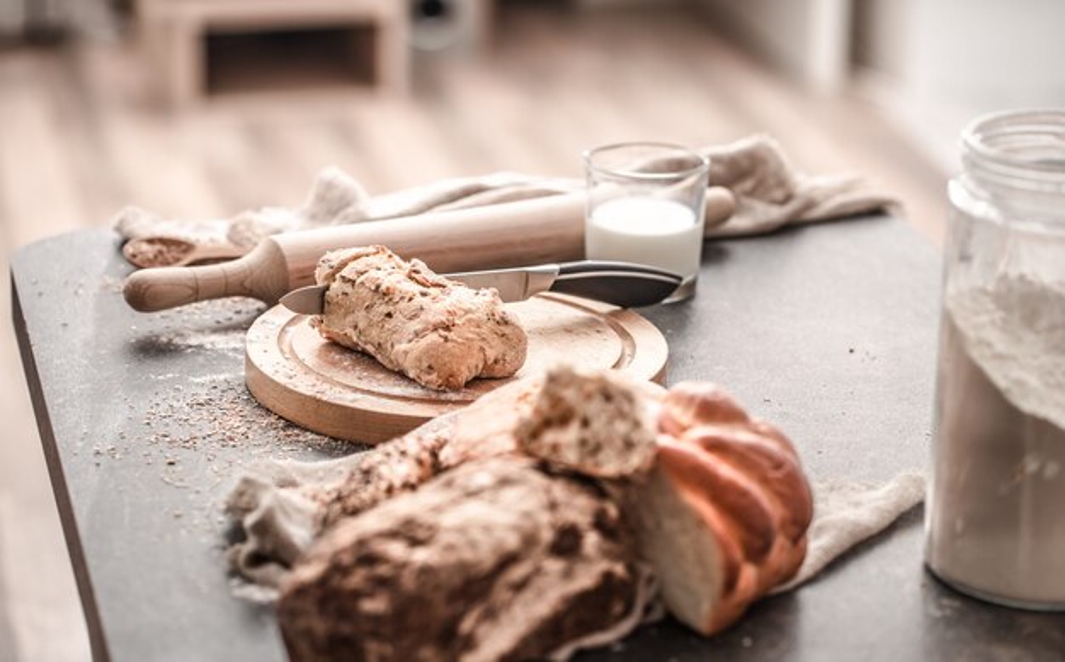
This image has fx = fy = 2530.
1. Pick the nearer of the kitchen knife at (540, 281) and the crusty bread loaf at (720, 507).
The closer one is the crusty bread loaf.
2. Find the distance between the beige kitchen towel at (354, 203) and the camera. Measure in centimeters.
It's roughly 169cm from the lens.
3. Need depth of the loaf of bread at (516, 428) from the camera. Measure in centimeters.
The loaf of bread at (516, 428) sits about 123cm away.
